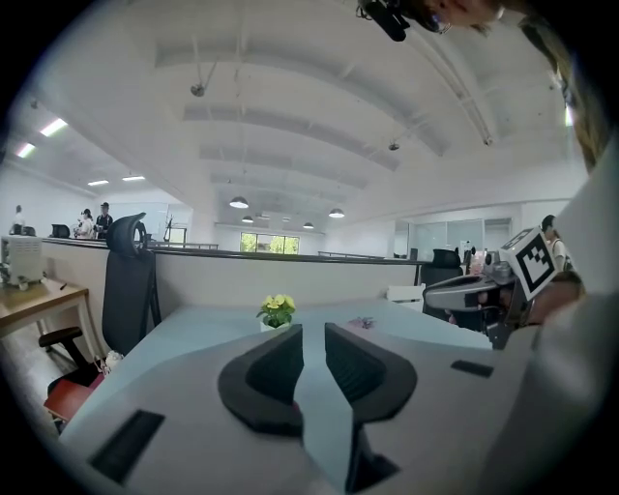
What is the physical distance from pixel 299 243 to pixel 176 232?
4296 mm

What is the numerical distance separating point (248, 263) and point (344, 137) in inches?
142.13

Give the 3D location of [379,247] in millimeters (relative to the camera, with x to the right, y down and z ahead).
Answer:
(2126, -70, 4308)

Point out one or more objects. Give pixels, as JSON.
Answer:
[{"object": "dark office chair", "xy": [131, 281]}]

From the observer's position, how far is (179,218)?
3.65 m

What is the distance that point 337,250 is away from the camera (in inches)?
209.67

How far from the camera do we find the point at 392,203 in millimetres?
3705

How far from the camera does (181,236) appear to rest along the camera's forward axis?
3.69 m

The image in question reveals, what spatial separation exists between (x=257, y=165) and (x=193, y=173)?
6.220 feet

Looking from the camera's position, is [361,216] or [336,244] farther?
[336,244]

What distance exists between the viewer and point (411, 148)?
2.73 metres

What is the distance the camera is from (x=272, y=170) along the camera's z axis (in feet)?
13.01

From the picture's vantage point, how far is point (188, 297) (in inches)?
21.27

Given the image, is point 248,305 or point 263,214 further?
point 263,214

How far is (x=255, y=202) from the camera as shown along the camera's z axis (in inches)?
210.12

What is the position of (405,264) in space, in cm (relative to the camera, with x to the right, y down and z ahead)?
(75.5, 12.2, 104.7)

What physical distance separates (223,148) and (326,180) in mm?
3127

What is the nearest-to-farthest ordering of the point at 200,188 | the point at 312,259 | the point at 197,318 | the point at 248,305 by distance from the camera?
the point at 197,318
the point at 248,305
the point at 312,259
the point at 200,188
